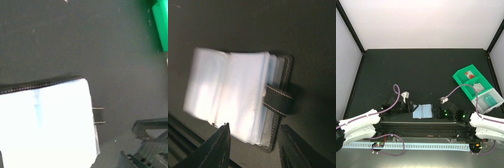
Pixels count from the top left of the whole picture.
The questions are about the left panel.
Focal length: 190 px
Relative to the end effector, the sleeves @ (x=49, y=105) falls on the left.
Looking down the gripper's axis, the fingertips are behind the sleeves @ (x=49, y=105) by 8.7 cm.
The left-right offset of the holder @ (x=24, y=124) with respect to the end effector is 3.1 cm left.
The depth of the holder @ (x=24, y=124) is 16.2 cm.
